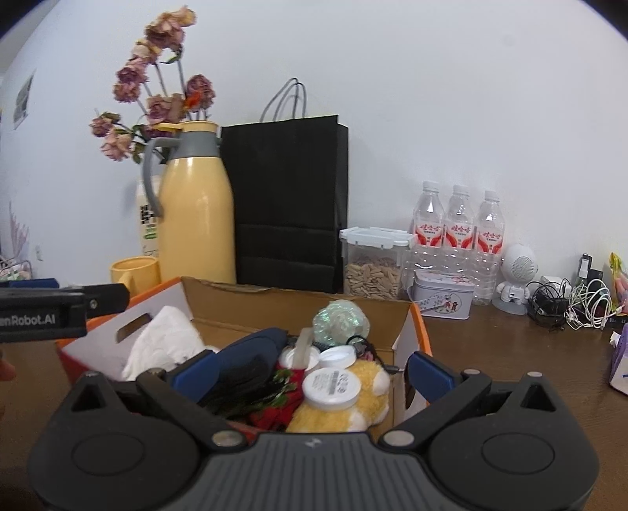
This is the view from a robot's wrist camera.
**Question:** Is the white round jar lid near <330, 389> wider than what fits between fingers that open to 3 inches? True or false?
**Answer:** False.

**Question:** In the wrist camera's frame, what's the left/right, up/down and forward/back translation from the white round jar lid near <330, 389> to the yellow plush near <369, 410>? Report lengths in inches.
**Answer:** Right 1.1 inches, then down 0.8 inches, then forward 0.2 inches.

